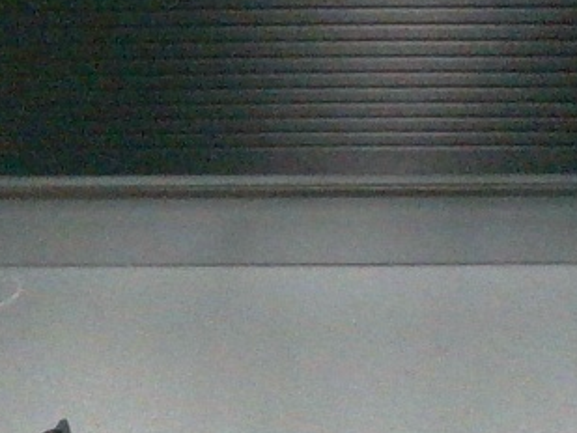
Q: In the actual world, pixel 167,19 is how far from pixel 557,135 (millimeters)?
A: 572 millimeters.
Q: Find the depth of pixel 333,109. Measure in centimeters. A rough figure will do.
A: 109 centimeters.
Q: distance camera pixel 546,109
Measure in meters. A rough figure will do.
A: 1.08 meters.
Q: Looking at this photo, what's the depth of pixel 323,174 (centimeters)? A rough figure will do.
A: 115 centimeters.
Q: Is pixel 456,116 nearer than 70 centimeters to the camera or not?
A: Nope.
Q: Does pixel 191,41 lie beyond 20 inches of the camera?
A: Yep.
